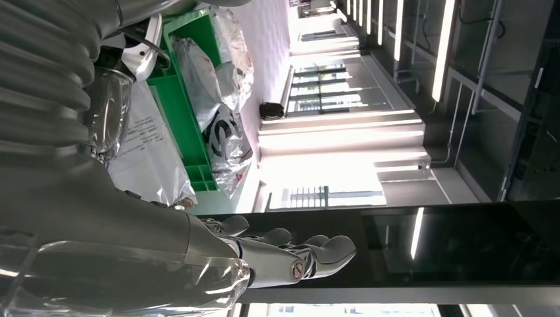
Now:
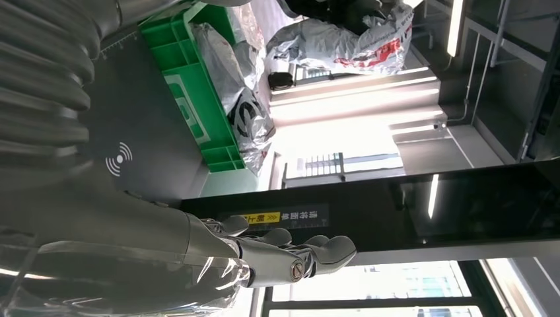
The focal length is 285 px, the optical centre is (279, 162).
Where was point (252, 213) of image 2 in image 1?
hidden
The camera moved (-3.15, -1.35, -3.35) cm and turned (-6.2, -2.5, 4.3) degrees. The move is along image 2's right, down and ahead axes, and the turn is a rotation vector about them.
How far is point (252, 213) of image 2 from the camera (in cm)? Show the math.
Same point in image 1: hidden, so can't triangulate
Depth: about 52.0 cm
